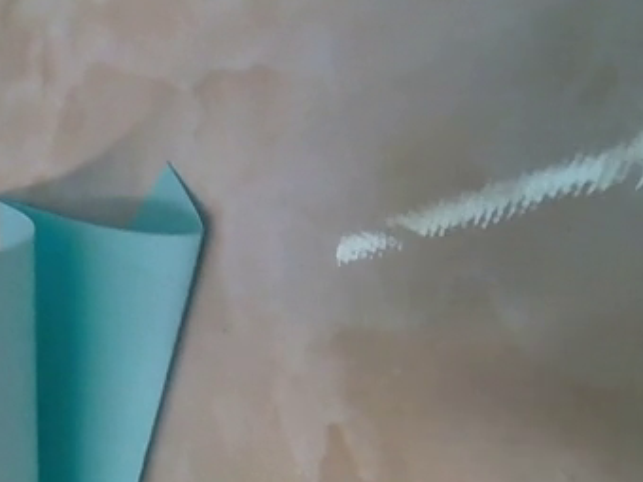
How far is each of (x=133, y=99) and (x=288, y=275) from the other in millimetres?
48

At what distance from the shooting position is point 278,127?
0.12 m

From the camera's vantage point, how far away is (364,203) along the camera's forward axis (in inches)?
4.63

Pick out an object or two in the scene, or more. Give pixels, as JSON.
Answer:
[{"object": "paper", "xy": [29, 407]}]

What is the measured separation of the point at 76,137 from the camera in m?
0.16

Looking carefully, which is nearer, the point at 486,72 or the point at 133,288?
the point at 486,72

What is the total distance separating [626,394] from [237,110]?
0.07 metres

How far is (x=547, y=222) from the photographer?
10.2 cm

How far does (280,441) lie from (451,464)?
3.5 cm

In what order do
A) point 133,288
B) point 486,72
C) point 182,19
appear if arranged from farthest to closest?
1. point 133,288
2. point 182,19
3. point 486,72

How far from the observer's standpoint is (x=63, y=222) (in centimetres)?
16.4

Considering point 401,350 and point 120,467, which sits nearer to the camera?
point 401,350

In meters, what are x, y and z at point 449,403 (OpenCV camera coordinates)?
(0.019, 0.025, 0.115)

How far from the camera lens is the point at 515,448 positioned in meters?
0.11

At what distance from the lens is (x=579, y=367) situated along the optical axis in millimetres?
102

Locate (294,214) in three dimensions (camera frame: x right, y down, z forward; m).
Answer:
(-0.005, -0.004, 0.126)

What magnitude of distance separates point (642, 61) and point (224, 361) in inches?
3.39

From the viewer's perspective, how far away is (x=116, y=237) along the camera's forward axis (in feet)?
0.50
